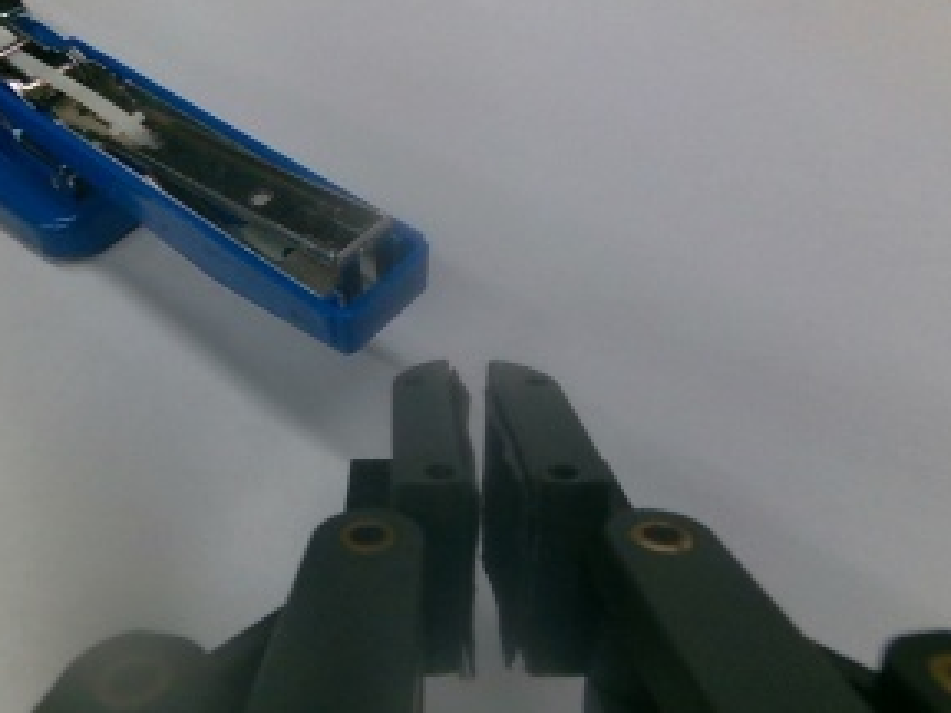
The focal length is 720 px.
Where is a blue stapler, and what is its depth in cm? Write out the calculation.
Location: (74, 150)
Opposite edges: (53, 256), (153, 84)
Apparent size = √((153 − 53)² + (256 − 84)²) = 199 px
Physical size ≈ 4.6 cm
Depth = focal length × physical size ÷ apparent size = 720 × 4.6 ÷ 199 = 16.6 cm
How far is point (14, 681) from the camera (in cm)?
11.9
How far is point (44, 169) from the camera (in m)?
0.17
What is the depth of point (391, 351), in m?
0.16
